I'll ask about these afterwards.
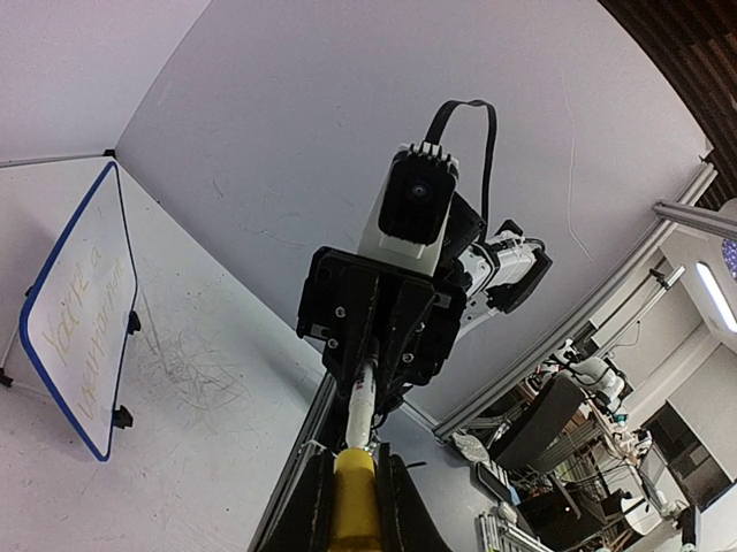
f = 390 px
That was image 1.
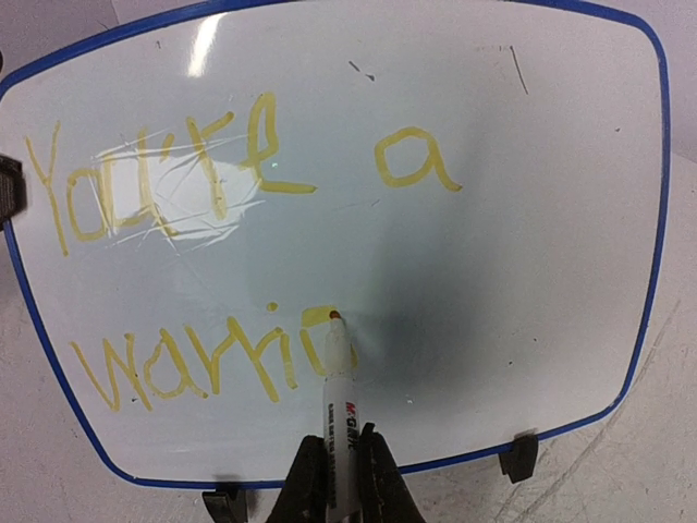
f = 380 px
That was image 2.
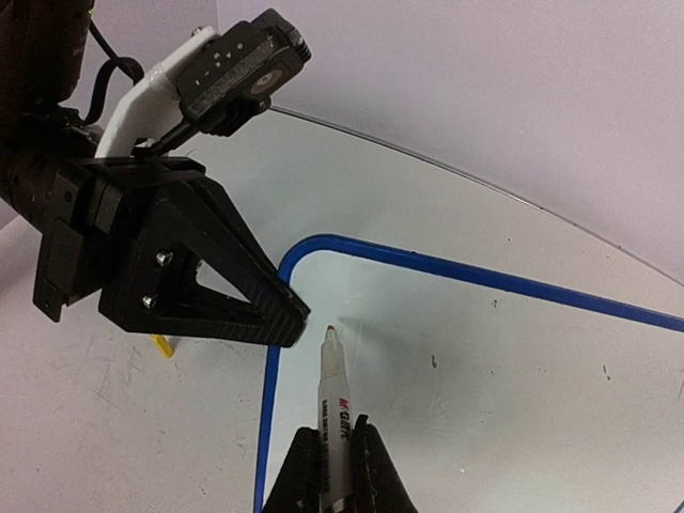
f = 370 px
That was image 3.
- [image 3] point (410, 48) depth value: 49.3 centimeters
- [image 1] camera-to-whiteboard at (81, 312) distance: 30.8 centimeters
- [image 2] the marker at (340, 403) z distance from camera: 10.0 centimeters
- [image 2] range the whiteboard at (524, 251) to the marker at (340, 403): 9.1 centimeters
